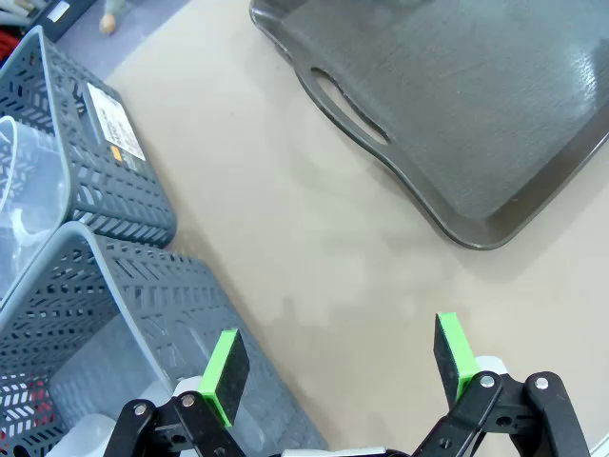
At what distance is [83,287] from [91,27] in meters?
2.388

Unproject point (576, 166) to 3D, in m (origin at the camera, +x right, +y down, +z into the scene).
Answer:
(0.186, -0.047, 0.185)

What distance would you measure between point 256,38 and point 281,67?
0.149 ft

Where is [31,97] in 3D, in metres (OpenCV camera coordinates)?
(-0.281, -0.139, 0.251)

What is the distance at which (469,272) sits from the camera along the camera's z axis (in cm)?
22.5

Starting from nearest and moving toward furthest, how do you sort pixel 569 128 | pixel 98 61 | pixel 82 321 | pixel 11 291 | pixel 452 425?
pixel 452 425 < pixel 11 291 < pixel 569 128 < pixel 82 321 < pixel 98 61

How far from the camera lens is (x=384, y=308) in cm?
23.7

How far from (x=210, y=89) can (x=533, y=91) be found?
0.911ft

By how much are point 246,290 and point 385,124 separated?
16.4 cm

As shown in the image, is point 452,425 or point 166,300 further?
point 166,300

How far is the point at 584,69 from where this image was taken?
8.13 inches

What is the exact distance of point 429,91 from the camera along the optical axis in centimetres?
23.9

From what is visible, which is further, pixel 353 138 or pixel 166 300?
pixel 353 138

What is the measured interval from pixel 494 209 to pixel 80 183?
0.268 m

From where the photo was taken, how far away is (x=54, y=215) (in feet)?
0.767

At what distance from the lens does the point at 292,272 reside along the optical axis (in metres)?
0.255

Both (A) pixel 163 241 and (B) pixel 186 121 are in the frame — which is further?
(B) pixel 186 121

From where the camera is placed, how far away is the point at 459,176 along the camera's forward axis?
0.752 feet

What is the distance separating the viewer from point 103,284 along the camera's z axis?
0.728ft

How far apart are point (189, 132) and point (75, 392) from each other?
0.301 meters

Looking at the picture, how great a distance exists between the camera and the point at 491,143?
22.5 cm

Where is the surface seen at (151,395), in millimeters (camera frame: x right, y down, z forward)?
(-126, 131, 240)

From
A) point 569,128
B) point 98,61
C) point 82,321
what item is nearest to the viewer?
point 569,128
